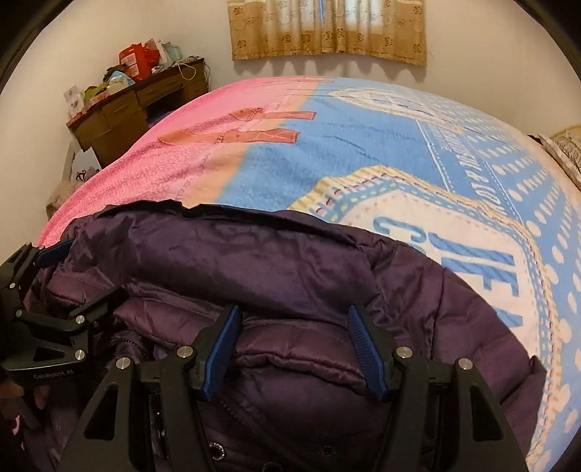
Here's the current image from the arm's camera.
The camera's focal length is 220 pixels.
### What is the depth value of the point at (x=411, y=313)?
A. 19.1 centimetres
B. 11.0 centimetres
B

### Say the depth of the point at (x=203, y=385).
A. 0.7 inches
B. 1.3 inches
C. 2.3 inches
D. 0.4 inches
C

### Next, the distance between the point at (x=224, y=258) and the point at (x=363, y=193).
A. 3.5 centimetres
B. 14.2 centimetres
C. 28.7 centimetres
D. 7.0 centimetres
B

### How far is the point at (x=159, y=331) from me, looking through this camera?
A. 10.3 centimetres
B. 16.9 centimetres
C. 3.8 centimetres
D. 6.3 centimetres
A

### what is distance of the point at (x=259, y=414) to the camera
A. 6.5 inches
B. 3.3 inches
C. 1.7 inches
B

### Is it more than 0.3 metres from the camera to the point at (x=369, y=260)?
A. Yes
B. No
B

